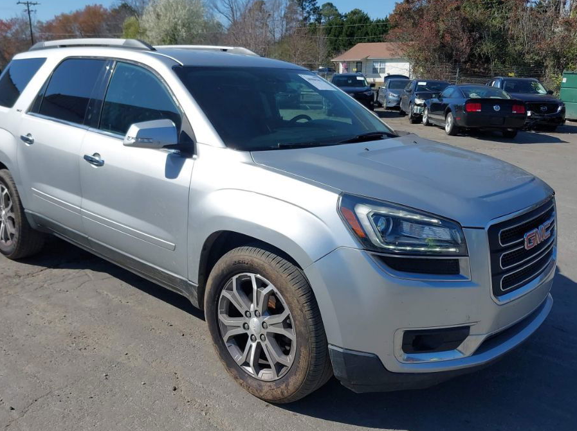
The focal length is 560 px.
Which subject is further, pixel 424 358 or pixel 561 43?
pixel 561 43

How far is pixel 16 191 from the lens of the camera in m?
4.75

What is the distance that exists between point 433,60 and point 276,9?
2194 centimetres

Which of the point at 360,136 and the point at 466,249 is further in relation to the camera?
the point at 360,136

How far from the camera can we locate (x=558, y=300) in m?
4.59

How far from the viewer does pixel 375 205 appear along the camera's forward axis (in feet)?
8.75

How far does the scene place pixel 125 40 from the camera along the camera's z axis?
4.09 meters

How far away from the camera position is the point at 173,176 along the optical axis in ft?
11.1

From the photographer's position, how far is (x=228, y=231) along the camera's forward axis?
313 cm

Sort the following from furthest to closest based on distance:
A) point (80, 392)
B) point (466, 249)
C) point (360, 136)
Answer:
point (360, 136)
point (80, 392)
point (466, 249)

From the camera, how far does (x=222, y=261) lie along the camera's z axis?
3.12 m

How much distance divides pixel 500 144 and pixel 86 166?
501 inches

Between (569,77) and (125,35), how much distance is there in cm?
5360

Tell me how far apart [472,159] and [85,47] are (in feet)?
10.2

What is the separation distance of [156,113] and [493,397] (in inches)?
107

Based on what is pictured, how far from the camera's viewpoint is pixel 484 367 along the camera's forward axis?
2808 mm

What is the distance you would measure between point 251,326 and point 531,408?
1611 millimetres

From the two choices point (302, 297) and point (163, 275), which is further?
point (163, 275)

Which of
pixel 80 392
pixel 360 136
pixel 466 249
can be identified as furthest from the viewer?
pixel 360 136

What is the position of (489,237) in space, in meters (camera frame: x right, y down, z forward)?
(0.97, 0.11, 2.71)

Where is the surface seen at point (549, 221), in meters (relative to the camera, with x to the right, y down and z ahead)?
(1.53, 0.03, 3.29)

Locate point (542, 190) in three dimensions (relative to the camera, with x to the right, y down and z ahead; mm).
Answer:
(1490, -148, 3296)

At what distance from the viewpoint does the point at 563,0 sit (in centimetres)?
3387
